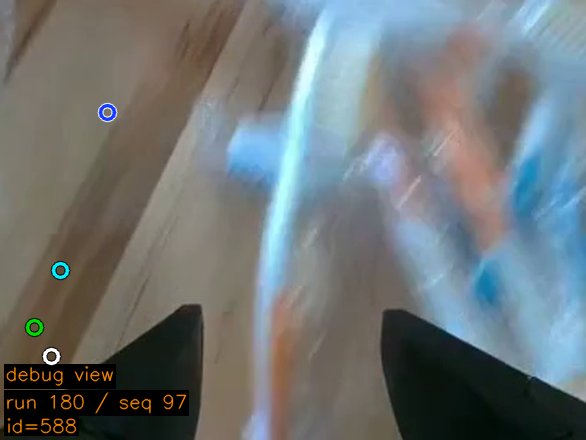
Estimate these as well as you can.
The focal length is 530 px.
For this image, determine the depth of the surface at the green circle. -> 11.5 cm
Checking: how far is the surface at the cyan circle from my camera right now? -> 12.1 cm
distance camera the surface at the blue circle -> 13.4 cm
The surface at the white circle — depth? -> 11.5 cm
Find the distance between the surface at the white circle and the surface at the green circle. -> 0.8 cm
